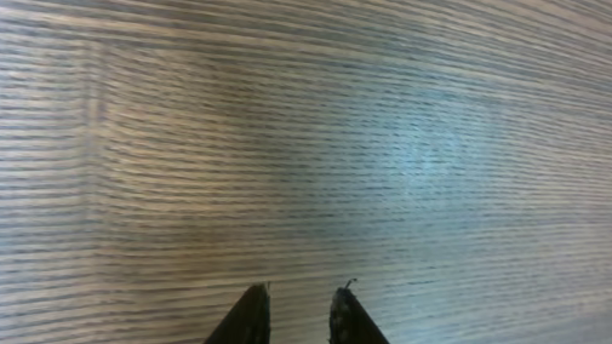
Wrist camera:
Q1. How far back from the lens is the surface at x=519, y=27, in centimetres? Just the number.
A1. 14.2

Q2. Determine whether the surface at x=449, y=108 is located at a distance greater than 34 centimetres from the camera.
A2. Nope.

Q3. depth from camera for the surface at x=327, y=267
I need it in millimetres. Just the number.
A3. 130

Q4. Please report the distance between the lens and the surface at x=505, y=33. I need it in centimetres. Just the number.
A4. 14.0

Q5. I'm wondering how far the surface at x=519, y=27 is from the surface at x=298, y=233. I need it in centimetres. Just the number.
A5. 10.9

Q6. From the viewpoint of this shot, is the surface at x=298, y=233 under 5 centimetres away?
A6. Nope.

